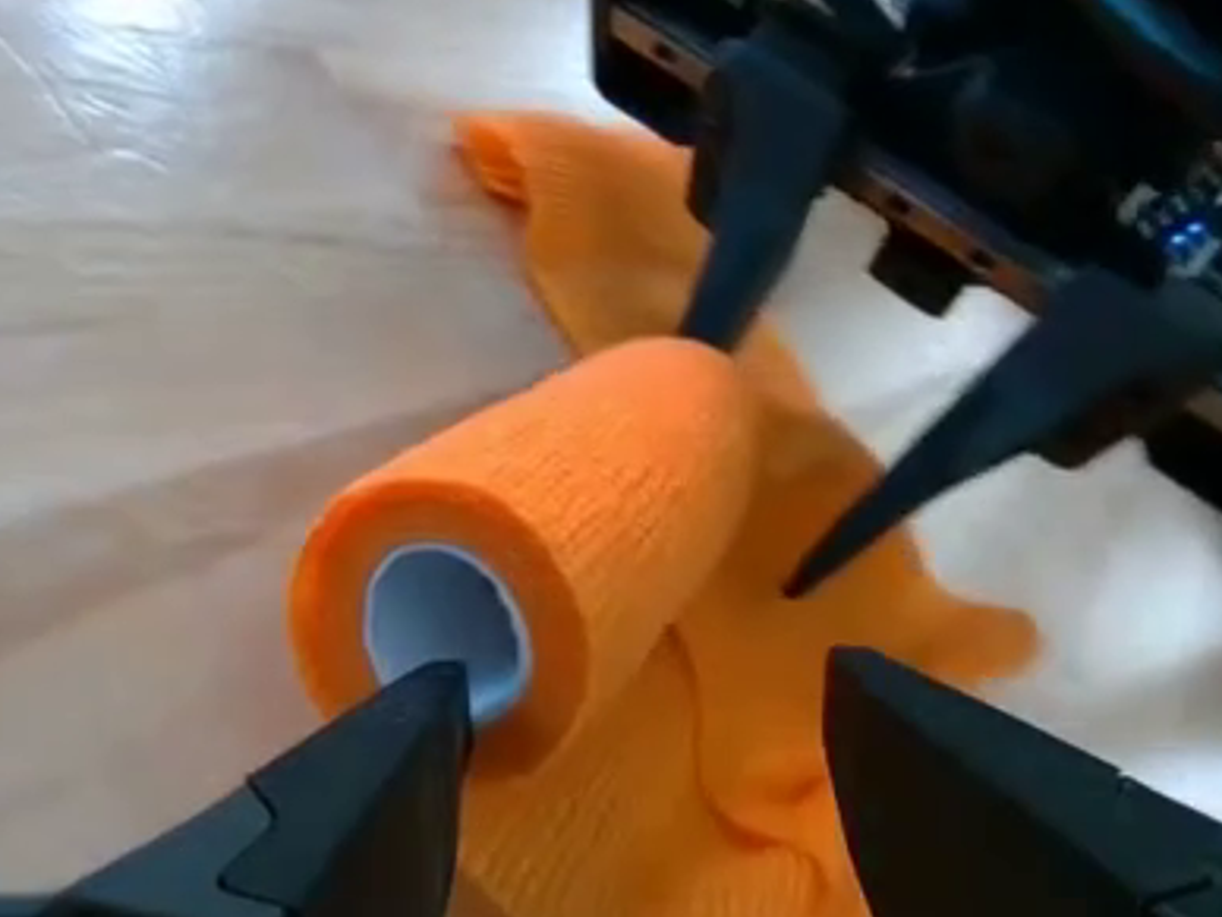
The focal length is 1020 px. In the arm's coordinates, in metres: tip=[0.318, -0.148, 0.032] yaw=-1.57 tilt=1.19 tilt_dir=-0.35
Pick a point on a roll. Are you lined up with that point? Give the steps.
Roll: pixel (565, 508)
Where the gripper would land if lowered straight down: (594, 715)
Offset right in the image ≈ -0.010 m
Offset up in the image ≈ 0.020 m
Image right, in the arm's axes = (cos(yaw), sin(yaw)) = (cos(-1.57), sin(-1.57)) = (0.001, -1.000)
Image up, in the arm's axes = (-sin(yaw), cos(yaw)) = (1.000, 0.001)
Move = offset right × image right + offset up × image up = -0.010 × (0.001, -1.000) + 0.020 × (1.000, 0.001) = (0.020, 0.010) m
Target = tip + move = (0.318, -0.148) + (0.020, 0.010) = (0.338, -0.138) m
Length of the move = √(0.020² + 0.010²) = 0.022 m
Lined up (within 0.02 m)? 0.022 ≥ 0.02, so no
